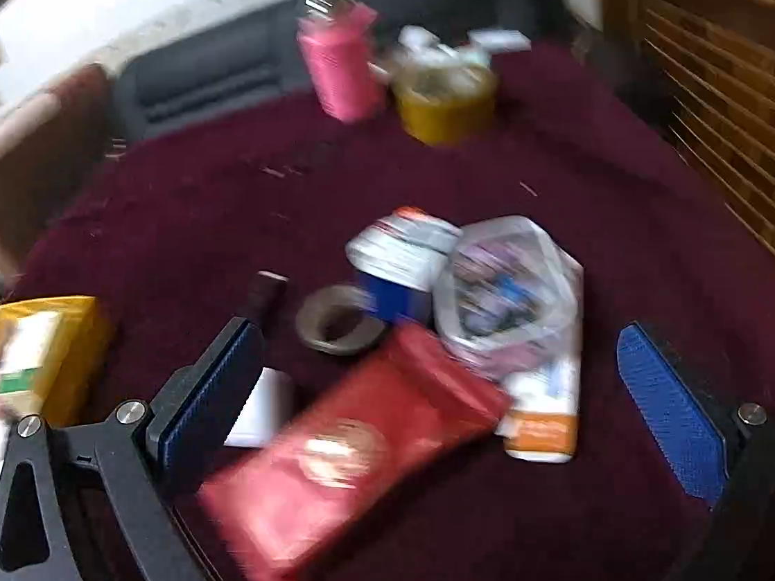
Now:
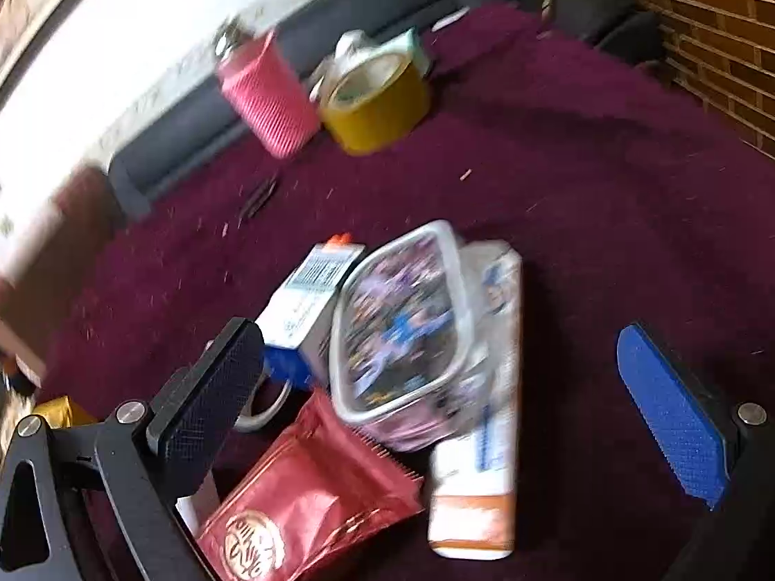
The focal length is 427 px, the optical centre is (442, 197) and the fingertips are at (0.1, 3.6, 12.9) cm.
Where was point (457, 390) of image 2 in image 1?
[550, 340]
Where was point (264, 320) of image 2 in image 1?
[365, 260]
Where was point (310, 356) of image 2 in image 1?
[417, 295]
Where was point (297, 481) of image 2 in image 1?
[393, 397]
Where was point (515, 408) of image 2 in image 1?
[576, 359]
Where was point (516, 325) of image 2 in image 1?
[578, 307]
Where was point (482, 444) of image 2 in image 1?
[552, 379]
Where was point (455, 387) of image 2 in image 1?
[549, 334]
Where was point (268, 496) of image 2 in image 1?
[364, 408]
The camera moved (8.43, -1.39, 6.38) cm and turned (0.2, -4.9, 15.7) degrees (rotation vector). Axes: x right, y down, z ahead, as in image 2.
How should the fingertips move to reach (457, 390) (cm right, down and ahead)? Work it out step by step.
In image 1: (550, 340)
Lens distortion: small
Corrected for the turn = (550, 340) rotated by (-0.2, 4.9, -15.7) degrees = (626, 305)
Shift in x = 626 - 457 = 169 px
Pixels from centre = 626 - 442 = 184 px
Depth = (focal length × move right - pixels from centre × move ahead) / shift = (427 × 8.43 - 184 × 6.38) / 169 = (3599.61 - 1173.92) / 169 = 2425.69 / 169 = 14.4 cm
Right of the camera ≈ 0.6 cm
Down from the camera ≈ 7.1 cm
From the fingertips = (right, down, depth) - fingertips = (0.6, 7.1, 14.4) - (0.1, 3.6, 12.9) = (0.5, 3.5, 1.5) cm
Would closing now pinch that exact spot? no
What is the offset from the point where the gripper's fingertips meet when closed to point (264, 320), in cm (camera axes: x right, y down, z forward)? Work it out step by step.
In image 1: (365, 260)
Lens distortion: too large to triangulate
Depth by eye ≈ 19.4 cm
Right of the camera ≈ -8.9 cm
Down from the camera ≈ 6.2 cm
From the fingertips = (right, down, depth) - fingertips = (-8.9, 6.2, 19.4) - (0.1, 3.6, 12.9) = (-9.0, 2.6, 6.5) cm
Would closing now pinch that exact spot? no
